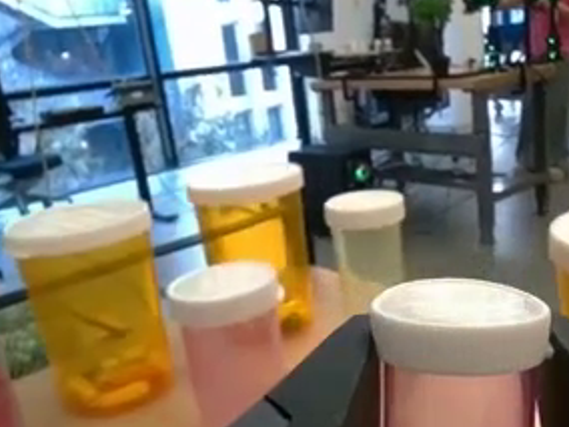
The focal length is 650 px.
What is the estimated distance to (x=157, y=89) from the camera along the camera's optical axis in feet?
14.085

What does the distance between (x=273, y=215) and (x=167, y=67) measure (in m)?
4.293

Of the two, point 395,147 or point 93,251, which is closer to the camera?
point 93,251

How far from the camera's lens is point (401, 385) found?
8.8 cm

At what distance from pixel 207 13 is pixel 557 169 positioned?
8.095 ft

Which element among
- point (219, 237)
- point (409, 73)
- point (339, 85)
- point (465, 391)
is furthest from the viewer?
point (339, 85)

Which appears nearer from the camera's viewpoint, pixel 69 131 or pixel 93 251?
pixel 93 251

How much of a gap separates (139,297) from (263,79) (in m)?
4.412

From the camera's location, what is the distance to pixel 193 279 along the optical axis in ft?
0.552

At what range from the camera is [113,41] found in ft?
13.995

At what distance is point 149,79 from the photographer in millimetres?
4314

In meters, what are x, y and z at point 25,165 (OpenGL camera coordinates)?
(-1.430, 0.267, -4.033)

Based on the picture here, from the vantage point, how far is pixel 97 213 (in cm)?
23.4

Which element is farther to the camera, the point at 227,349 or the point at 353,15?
the point at 353,15

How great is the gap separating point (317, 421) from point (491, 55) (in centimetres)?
343.1

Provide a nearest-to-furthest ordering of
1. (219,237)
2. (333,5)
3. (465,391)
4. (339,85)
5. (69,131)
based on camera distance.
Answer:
(465,391)
(219,237)
(339,85)
(333,5)
(69,131)

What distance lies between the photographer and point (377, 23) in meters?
3.517

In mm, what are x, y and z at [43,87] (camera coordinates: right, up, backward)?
(-1367, 730, -4149)

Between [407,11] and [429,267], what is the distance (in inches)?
53.86

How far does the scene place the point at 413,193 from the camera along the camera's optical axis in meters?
3.864

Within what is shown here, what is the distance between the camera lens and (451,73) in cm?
309.7

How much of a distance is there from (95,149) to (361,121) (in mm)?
1615

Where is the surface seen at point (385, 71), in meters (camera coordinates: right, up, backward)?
(0.537, 0.745, -3.411)
